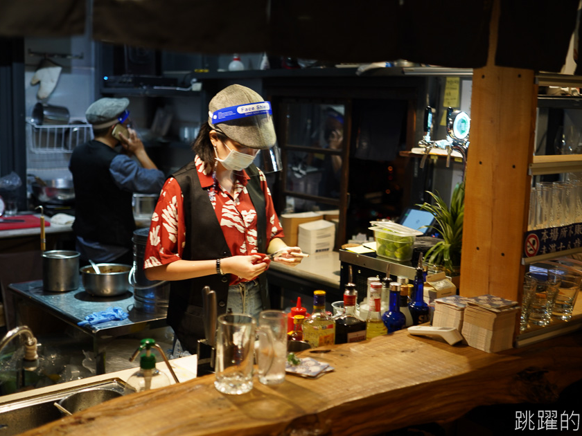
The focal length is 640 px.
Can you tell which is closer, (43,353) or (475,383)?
(475,383)

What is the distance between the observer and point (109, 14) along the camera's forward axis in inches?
51.3

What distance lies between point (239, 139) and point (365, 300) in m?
0.82

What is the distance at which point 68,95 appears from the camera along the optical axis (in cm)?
606

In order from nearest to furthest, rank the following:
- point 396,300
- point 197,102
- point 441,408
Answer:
point 441,408 < point 396,300 < point 197,102

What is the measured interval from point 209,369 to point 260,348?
26 centimetres

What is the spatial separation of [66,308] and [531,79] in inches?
101

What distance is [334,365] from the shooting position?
201 cm

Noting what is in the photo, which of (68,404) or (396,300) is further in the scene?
(396,300)

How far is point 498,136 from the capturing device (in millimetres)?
2249

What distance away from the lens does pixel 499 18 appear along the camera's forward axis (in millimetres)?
1959

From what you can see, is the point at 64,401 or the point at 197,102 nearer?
the point at 64,401

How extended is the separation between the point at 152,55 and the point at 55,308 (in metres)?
3.60

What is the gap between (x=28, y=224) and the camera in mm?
4999

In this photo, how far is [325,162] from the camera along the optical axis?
488 cm

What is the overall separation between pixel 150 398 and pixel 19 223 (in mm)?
3714

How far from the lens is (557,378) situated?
7.48 feet

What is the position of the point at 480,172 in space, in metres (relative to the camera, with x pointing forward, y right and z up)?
(2.32, 0.69, 0.16)

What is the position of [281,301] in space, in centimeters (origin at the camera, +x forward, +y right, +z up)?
(468, -7, -61)

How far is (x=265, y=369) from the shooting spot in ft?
6.01

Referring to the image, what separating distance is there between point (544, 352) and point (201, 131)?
1.60m

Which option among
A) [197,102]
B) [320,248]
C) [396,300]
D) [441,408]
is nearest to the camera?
[441,408]

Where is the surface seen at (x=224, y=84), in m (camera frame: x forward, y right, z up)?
(5.58, -0.58, 1.17)
